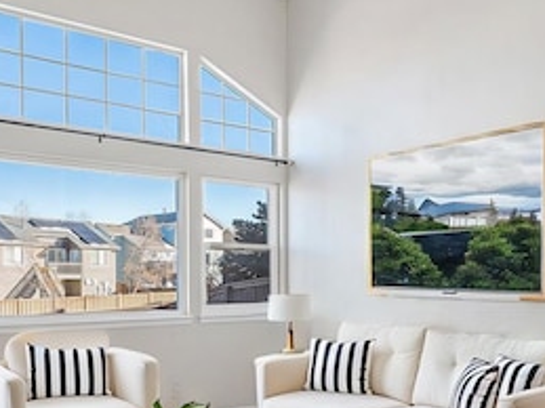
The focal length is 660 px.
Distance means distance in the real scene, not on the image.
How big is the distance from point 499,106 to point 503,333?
141 centimetres

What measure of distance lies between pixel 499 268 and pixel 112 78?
3.28m

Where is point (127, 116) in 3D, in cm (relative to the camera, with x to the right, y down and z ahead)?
(-106, -64, 549)

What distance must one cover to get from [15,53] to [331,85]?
2.25 metres

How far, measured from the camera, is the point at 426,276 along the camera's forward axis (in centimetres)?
444

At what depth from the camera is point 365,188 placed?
5081 millimetres

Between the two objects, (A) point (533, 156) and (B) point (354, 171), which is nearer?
(A) point (533, 156)

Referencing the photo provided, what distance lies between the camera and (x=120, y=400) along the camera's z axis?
13.8 feet

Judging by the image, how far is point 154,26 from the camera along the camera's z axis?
5592 mm

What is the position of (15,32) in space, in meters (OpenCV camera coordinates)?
(-1.70, -1.14, 5.14)

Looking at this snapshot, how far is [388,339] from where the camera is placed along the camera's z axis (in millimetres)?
4184

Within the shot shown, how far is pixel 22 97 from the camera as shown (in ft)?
16.8

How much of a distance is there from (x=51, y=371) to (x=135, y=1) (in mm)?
2865

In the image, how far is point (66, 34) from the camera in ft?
17.5

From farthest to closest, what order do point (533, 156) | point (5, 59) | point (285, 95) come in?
point (285, 95)
point (5, 59)
point (533, 156)

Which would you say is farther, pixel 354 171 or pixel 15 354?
pixel 354 171

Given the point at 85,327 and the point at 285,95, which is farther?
the point at 285,95

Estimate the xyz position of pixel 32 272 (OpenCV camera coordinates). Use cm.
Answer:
(-163, 51, 501)

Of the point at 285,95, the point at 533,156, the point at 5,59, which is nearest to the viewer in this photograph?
the point at 533,156

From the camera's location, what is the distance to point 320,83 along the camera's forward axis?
564 cm

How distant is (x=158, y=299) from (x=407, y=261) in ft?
6.68

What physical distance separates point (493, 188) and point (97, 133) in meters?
2.90

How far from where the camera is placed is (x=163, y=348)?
5.30m
